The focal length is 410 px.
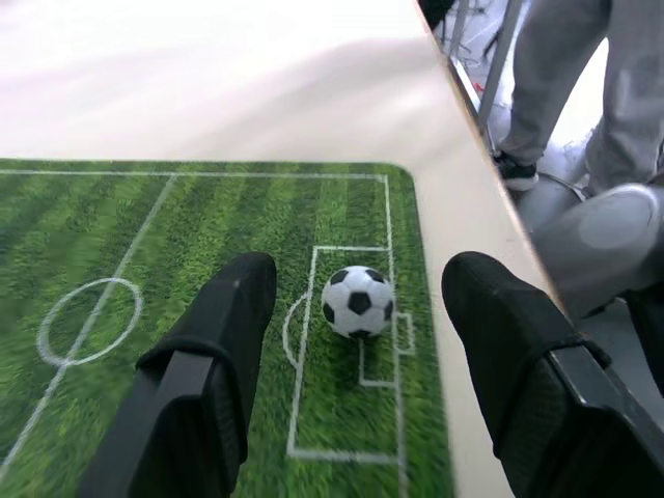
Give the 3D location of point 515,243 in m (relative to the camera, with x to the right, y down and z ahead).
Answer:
(0.073, -0.003, 0.163)

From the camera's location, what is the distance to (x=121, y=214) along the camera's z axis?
7.51 inches

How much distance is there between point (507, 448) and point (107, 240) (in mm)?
172

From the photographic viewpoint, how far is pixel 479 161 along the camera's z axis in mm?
205

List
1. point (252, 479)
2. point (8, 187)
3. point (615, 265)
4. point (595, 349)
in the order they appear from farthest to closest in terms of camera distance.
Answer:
point (615, 265)
point (8, 187)
point (252, 479)
point (595, 349)

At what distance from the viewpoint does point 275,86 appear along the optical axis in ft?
0.934

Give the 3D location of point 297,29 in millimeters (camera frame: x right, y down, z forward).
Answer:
(-32, -200, 368)

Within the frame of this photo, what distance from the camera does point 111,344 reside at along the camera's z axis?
0.455ft

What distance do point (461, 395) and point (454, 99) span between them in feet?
0.646

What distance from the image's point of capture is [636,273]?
32.4 cm

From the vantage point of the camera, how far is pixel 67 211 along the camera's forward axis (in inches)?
7.71

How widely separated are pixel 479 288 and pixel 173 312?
0.354 feet

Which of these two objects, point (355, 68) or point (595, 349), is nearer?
point (595, 349)

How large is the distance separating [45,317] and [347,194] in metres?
0.130

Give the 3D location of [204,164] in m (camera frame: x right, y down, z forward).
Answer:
(-0.067, -0.046, 0.216)

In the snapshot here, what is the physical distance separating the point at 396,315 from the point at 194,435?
84 millimetres

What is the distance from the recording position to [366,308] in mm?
122

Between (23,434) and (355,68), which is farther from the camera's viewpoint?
(355,68)

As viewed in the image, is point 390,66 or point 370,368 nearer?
point 370,368

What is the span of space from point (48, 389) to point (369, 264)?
0.378ft

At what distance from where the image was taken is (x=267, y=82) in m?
0.290

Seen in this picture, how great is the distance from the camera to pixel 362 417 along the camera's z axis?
115mm

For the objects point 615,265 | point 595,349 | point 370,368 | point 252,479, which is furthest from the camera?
point 615,265
